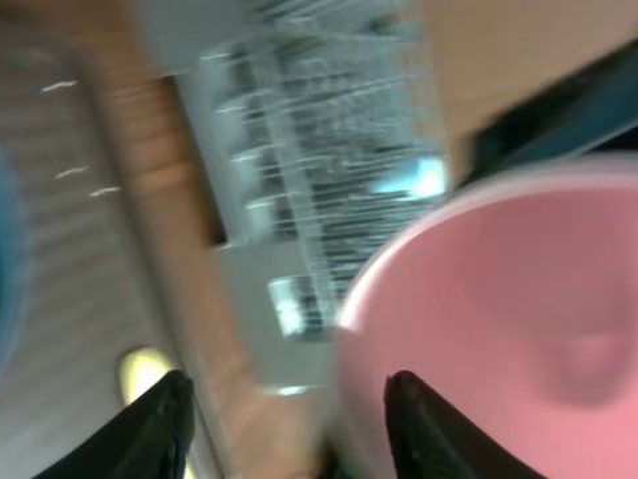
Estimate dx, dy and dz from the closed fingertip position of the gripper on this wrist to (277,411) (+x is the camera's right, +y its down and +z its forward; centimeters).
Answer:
(-3.7, 14.9, 36.1)

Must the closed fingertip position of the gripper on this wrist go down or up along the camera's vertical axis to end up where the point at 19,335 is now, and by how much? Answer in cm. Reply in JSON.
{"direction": "down", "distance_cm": 2.2}

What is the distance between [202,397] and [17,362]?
156 mm

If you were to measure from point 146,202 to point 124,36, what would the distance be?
0.431 feet

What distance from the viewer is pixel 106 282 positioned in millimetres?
291

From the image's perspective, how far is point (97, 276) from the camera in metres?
0.285

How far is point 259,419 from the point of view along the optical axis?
42.8cm

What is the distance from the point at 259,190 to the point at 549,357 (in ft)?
0.872

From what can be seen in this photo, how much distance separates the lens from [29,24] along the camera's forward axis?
0.847 ft

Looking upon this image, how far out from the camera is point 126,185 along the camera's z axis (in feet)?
1.030

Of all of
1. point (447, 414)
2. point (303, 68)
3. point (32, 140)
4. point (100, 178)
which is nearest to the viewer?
point (447, 414)

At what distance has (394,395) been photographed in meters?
0.091

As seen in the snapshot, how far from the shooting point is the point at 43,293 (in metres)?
0.252

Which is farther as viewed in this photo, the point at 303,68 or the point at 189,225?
the point at 303,68

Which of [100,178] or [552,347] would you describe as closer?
[552,347]

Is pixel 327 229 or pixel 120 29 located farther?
pixel 327 229

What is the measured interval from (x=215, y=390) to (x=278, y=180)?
0.638ft

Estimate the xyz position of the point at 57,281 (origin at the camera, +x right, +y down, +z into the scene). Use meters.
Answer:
(-0.165, 0.026, 0.260)

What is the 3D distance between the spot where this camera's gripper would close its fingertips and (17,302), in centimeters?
22.1

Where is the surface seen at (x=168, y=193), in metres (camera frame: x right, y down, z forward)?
(-0.126, -0.038, 0.351)

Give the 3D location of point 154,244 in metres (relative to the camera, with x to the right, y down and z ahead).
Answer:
(-0.130, 0.004, 0.333)

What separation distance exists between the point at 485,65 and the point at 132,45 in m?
0.550

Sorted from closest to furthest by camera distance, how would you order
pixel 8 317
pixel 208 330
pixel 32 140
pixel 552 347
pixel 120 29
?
pixel 552 347
pixel 8 317
pixel 32 140
pixel 120 29
pixel 208 330

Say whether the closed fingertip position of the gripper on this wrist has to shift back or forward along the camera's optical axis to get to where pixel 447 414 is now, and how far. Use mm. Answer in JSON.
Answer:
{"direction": "back", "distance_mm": 22}

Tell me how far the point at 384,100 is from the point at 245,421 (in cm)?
51.3

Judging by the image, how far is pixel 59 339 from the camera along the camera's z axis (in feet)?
0.845

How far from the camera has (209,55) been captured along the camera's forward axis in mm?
317
